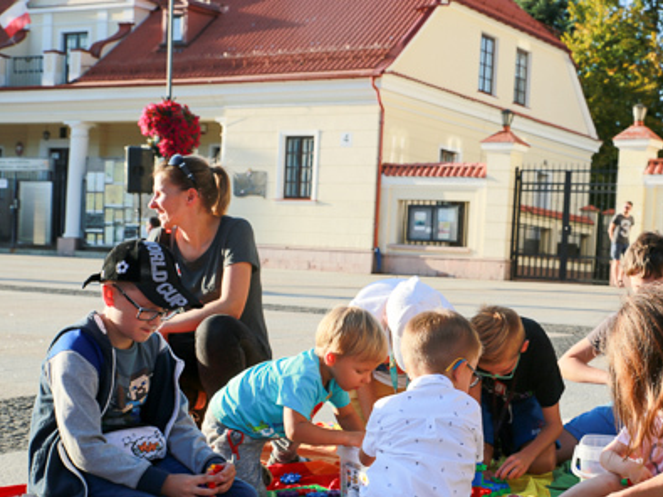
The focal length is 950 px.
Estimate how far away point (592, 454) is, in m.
3.848
